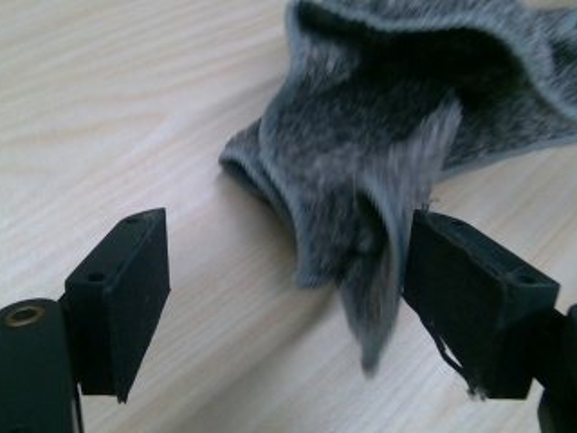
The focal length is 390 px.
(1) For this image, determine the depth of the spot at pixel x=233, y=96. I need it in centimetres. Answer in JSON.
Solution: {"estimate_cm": 20.1}
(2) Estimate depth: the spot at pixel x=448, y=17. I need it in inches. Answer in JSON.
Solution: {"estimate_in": 5.6}
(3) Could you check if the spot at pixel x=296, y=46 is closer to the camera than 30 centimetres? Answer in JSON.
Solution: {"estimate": true}
